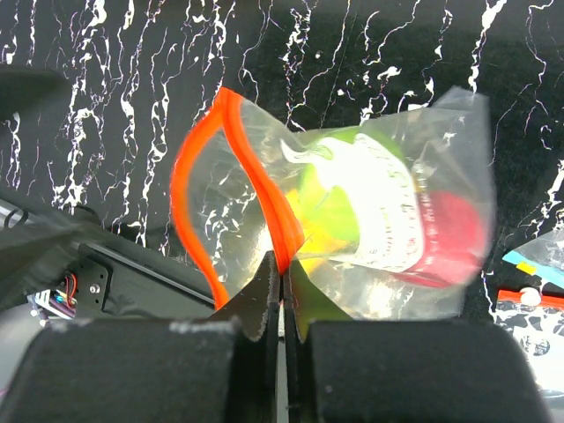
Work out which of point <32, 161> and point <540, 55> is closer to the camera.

Point <540, 55>.

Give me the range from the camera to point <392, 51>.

35.3 cm.

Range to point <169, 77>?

44.1 cm.

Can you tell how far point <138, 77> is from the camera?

45.7 cm.

